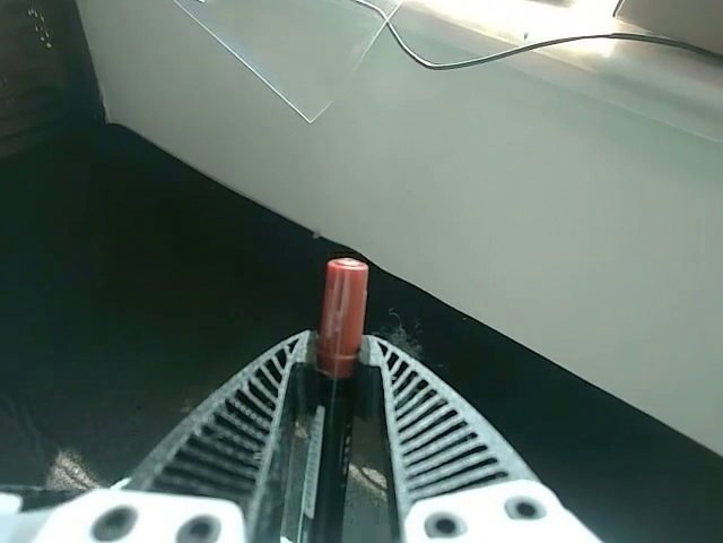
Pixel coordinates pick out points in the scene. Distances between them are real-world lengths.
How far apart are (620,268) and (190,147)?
0.50 metres

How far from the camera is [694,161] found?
29.3cm

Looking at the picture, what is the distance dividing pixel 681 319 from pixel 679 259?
55mm

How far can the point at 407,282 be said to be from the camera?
0.54 metres

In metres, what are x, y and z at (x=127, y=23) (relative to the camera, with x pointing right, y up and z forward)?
(-0.271, 0.270, 0.555)

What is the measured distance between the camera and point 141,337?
17.67 inches

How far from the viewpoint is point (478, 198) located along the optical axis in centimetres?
40.6

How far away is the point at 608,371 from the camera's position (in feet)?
1.46

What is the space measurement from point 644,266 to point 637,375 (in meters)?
0.12

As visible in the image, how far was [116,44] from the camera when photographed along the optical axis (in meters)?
0.59

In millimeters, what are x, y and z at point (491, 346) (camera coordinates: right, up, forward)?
(111, -71, 486)

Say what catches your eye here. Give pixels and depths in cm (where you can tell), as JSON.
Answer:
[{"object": "white wall", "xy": [542, 226], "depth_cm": 38.8}, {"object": "pen", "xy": [342, 300]}]

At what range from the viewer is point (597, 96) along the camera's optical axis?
303mm

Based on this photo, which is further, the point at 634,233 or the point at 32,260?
the point at 32,260

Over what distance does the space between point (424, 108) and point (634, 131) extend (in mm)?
145

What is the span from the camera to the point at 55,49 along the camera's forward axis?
2.092 feet

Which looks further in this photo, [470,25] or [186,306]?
[186,306]
